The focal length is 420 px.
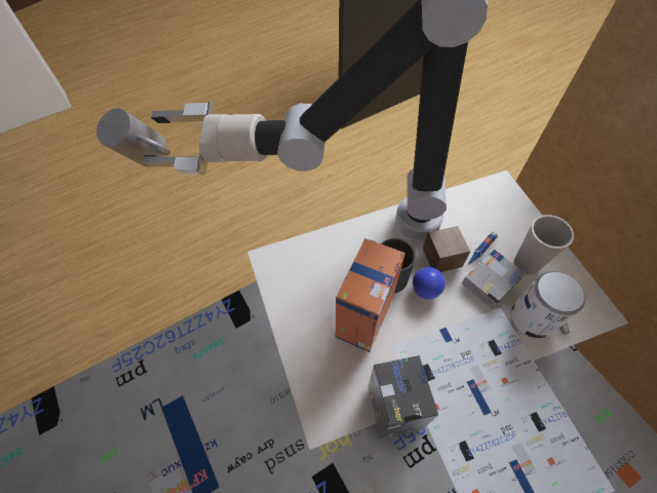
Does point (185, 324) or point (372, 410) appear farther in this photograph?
point (185, 324)

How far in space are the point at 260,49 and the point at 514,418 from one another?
2240 millimetres

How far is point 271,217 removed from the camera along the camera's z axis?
1708 millimetres

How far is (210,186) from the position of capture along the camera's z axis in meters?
1.80

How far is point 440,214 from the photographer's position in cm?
76.1

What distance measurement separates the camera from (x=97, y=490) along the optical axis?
1.990 ft

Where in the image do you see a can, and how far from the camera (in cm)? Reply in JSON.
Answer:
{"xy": [547, 304], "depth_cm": 63.7}

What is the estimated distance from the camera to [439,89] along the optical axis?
1.822 feet

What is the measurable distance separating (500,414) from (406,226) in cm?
35.5

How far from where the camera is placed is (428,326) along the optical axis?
73.6 centimetres

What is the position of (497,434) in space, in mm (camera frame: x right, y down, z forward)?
(255, 286, 643)

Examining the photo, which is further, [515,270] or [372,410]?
[515,270]

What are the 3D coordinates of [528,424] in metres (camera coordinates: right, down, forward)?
(0.305, 0.273, 0.650)

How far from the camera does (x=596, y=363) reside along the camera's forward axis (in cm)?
121.0

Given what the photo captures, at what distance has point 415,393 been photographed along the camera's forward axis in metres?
0.55

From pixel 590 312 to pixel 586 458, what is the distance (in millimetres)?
243

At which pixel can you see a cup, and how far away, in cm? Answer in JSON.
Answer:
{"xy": [538, 251], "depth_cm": 71.3}

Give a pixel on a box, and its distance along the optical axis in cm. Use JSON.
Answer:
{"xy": [366, 294], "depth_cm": 58.6}

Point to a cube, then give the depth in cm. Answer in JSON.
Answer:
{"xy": [446, 249], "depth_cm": 75.1}

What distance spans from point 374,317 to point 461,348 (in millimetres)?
218

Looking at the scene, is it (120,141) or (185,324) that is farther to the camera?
(185,324)
